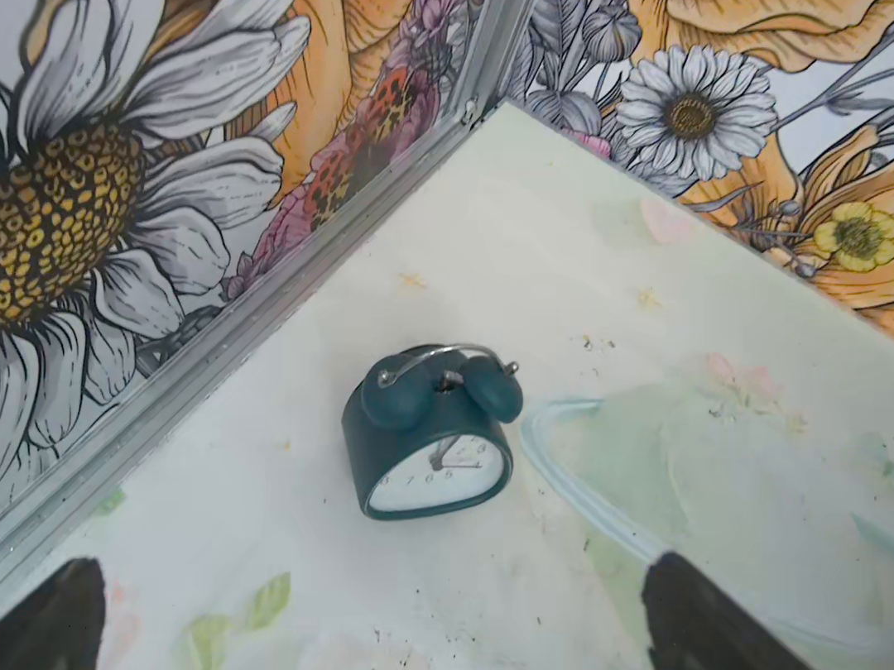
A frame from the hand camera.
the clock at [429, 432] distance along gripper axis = 15.6 centimeters
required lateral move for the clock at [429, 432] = right
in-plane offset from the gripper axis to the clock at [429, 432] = 2.4 centimeters to the right; 10.4 centimeters down
